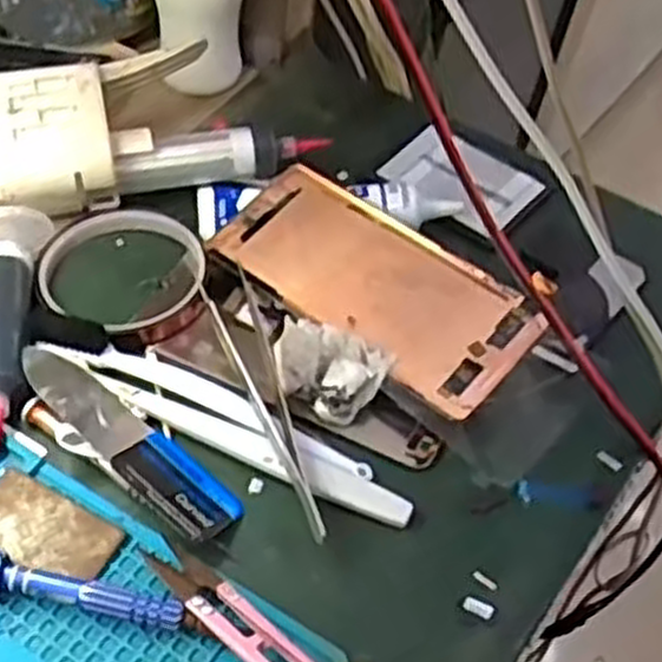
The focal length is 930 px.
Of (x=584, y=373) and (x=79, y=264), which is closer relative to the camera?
(x=584, y=373)

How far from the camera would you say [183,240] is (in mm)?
486

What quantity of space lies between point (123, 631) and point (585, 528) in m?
0.201

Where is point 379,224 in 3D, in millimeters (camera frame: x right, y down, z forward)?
(23, -52, 478)

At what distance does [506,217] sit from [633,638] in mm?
837

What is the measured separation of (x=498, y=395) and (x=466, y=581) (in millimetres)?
87

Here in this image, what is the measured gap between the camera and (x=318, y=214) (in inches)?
19.00

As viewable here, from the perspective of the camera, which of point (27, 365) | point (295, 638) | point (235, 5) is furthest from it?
point (235, 5)

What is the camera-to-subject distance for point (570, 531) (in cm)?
40.2

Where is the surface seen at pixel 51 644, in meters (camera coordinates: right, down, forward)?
(-0.110, 0.123, 0.344)

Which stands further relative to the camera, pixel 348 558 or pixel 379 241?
pixel 379 241

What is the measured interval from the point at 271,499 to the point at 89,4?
1.066ft

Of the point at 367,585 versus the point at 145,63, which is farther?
the point at 145,63

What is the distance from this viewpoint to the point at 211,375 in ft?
1.403

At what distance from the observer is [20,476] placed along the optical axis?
385 millimetres

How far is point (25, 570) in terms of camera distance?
350mm

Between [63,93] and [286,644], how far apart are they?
0.978 ft

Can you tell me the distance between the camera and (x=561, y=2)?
116.6cm

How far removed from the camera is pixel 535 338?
434 mm

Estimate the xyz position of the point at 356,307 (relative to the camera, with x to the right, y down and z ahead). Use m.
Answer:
(0.012, -0.010, 0.454)

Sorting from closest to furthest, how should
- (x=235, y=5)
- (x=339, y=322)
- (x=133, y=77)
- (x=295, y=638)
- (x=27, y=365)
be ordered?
(x=295, y=638) < (x=27, y=365) < (x=339, y=322) < (x=133, y=77) < (x=235, y=5)

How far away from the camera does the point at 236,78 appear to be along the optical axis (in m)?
0.596

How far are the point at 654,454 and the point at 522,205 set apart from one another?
6.50 inches
